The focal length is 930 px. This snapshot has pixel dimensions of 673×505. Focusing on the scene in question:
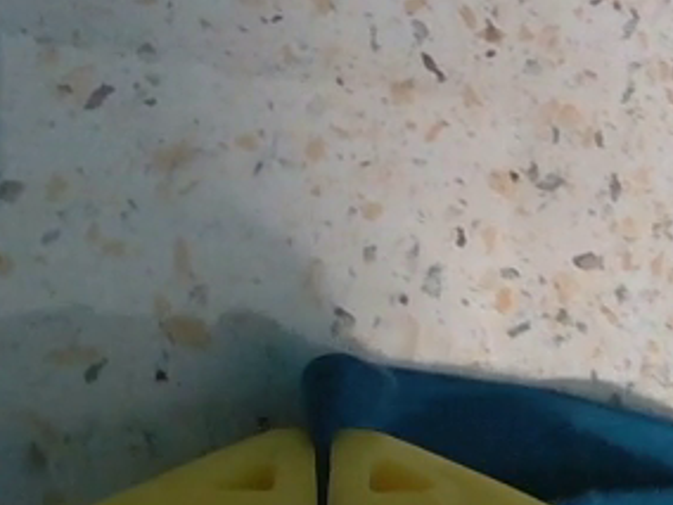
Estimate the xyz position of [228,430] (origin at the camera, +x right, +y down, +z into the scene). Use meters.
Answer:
(-0.012, 0.019, 0.102)

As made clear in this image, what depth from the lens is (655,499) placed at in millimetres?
128

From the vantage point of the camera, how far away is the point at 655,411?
132 mm

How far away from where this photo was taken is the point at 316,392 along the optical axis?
102 mm

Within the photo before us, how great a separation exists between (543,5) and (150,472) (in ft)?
0.24

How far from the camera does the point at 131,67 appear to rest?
91 millimetres

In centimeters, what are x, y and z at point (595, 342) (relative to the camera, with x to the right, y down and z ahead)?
(3.4, 1.2, 12.5)

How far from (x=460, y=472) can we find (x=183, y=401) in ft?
0.10

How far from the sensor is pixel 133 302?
9.5 centimetres

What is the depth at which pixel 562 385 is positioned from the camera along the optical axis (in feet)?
0.41

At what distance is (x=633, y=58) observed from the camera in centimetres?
12.3

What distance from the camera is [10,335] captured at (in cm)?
8.9

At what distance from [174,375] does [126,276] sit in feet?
0.04

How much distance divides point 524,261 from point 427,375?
0.02m

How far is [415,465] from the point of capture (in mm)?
84

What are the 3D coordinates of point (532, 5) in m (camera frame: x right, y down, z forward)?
(0.025, -0.031, 0.114)

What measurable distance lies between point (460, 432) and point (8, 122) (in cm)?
6.4

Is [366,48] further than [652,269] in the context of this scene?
No

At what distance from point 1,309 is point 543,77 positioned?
0.07 metres

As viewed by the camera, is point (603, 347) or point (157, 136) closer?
point (157, 136)
